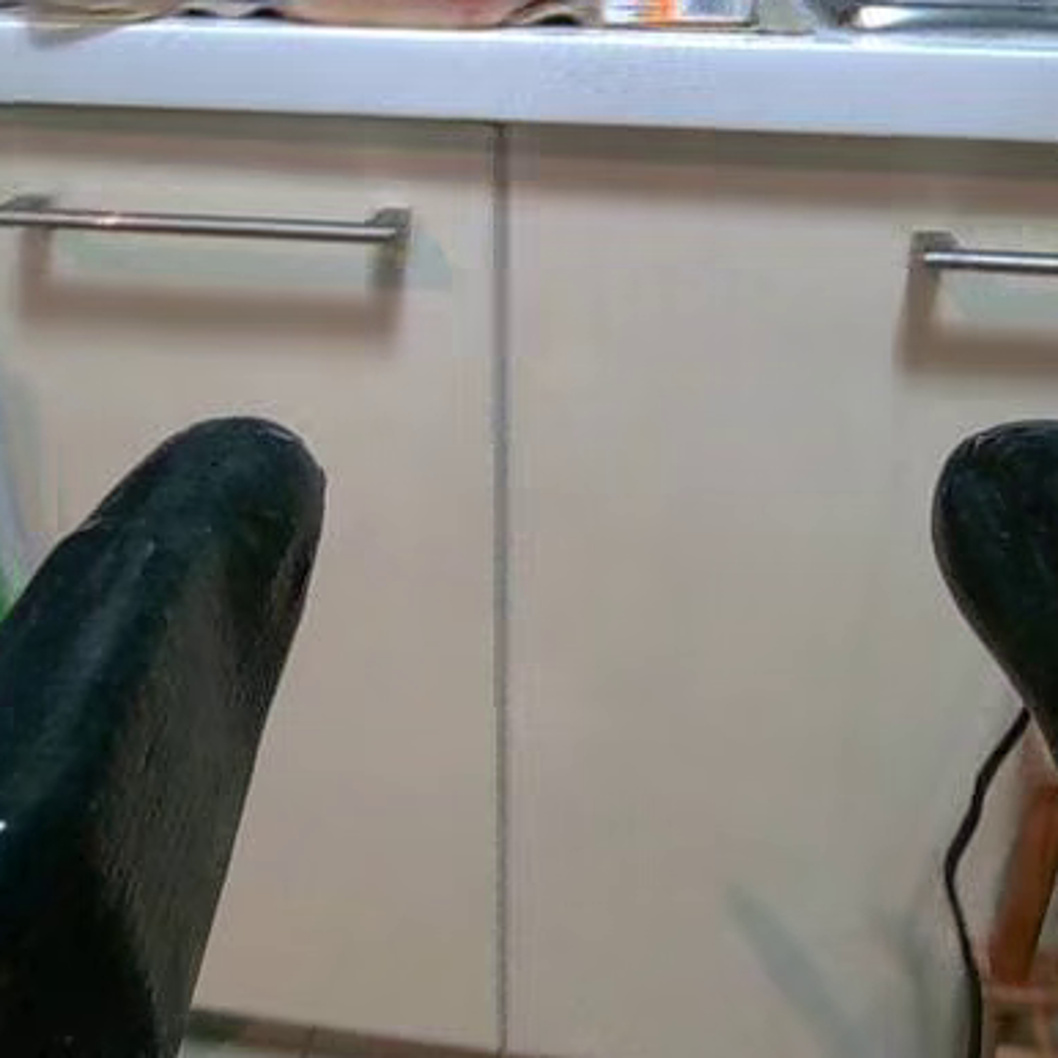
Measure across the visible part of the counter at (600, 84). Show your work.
Actual span ≈ 4.0 cm
Opposite edges: (599, 124), (602, 30)
Apparent span = √((602 - 599)² + (124 - 30)²) = 94 px
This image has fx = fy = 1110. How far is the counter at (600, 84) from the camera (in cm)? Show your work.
Distance = focal length · actual span / apparent span = 1110 · 4.0 / 94 = 47.2 cm
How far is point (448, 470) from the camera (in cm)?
58.9
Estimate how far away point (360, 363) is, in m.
0.571
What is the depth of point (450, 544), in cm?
60.8
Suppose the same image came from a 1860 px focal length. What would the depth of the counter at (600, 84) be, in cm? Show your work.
Distance = focal length · actual span / apparent span = 1860 · 4.0 / 94 = 79.1 cm
